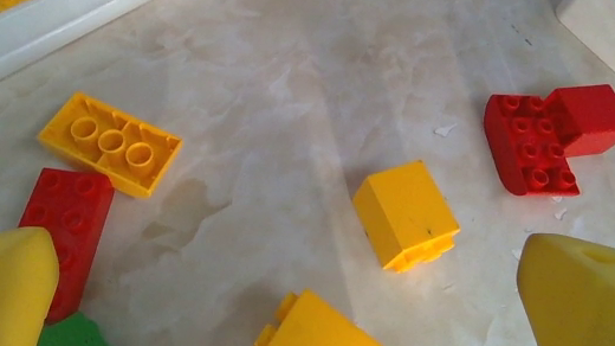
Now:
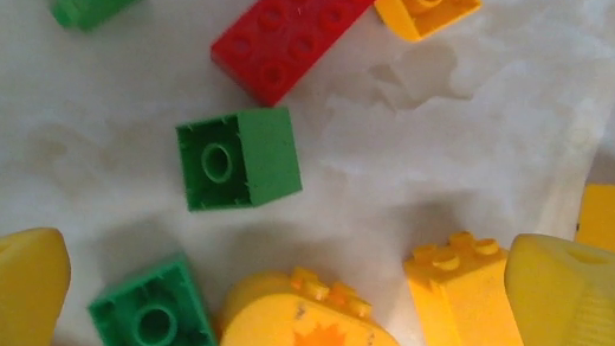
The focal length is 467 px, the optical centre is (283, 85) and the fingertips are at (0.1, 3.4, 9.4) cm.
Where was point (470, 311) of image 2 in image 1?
out of view
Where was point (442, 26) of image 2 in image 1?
[161, 172]
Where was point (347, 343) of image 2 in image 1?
out of view
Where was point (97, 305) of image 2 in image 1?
out of view
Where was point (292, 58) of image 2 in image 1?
[62, 271]
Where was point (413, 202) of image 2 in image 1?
[234, 308]
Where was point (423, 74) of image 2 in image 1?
[184, 209]
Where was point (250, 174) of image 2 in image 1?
out of view
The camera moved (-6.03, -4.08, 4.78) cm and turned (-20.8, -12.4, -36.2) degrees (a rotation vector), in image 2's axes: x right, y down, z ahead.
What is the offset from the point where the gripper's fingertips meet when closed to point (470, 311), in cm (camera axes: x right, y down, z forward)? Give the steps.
Same point in image 1: out of view, so can't triangulate
Depth by eye ≈ 15.4 cm
Right of the camera = (x − centre x) × depth ÷ focal length = (470 − 283) × 15.4 ÷ 467 = 6.2 cm
Down from the camera = (y − centre y) × depth ÷ focal length = (311 − 85) × 15.4 ÷ 467 = 7.5 cm
From the fingertips = (right, down, depth) − fingertips = (6.2, 7.5, 15.4) − (0.1, 3.4, 9.4) = (6.1, 4.1, 6.0) cm
If I closed now, would that point be between the fingertips? no
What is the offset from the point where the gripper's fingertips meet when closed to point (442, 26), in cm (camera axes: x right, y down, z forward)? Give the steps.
Same point in image 1: (161, 172)
Lens distortion: small
Corrected for the turn = (161, 172) rotated by (20.8, 12.4, 36.2) degrees = (283, -46)
Parallax in x = 283 − 442 = -159 px
Pixels from centre = 283 − 283 = 0 px
Depth = (focal length × move right − pixels from centre × move ahead) ÷ parallax = (467 × (-6.03) − 0 × 4.78) ÷ (-159) = (-2816.01 − 0) ÷ (-159) = -2816.01 ÷ (-159) = 17.7 cm
Right of the camera = (x − centre x) × depth ÷ focal length = (442 − 283) × 17.7 ÷ 467 = 6.0 cm
Down from the camera = (y − centre y) × depth ÷ focal length = (26 − 85) × 17.7 ÷ 467 = -2.2 cm
From the fingertips = (right, down, depth) − fingertips = (6.0, -2.2, 17.7) − (0.1, 3.4, 9.4) = (5.9, -5.6, 8.3) cm
If I closed now, would that point be between the fingertips? no
